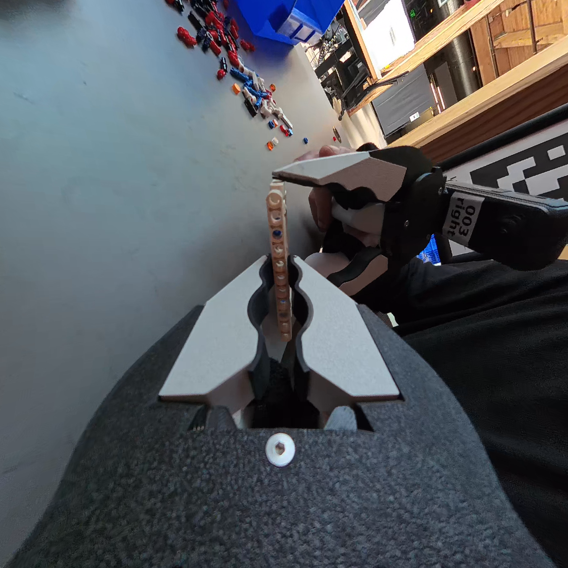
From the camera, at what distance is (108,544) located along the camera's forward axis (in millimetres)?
38

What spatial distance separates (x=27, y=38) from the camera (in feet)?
0.359

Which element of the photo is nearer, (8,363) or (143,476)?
(143,476)

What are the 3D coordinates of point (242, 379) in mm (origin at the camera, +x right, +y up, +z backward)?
(-12, -28, -68)

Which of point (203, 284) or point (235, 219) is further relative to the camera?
point (235, 219)

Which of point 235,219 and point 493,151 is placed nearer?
point 235,219

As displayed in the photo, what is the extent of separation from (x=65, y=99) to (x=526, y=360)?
44.5cm

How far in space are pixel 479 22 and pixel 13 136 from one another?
8224mm

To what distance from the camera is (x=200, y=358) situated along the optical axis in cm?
7.4

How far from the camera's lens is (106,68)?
0.136m

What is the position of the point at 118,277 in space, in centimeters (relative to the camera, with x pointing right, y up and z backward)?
(-7.7, 0.3, -11.1)

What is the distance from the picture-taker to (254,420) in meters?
0.145

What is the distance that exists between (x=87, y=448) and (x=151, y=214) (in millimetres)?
113

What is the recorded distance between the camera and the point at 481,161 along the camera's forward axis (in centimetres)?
50.5

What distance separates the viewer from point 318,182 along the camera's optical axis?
0.455 feet

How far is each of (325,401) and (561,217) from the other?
176 mm

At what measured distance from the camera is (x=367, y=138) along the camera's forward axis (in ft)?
16.260

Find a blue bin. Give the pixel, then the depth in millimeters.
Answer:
[285,15], 282 millimeters
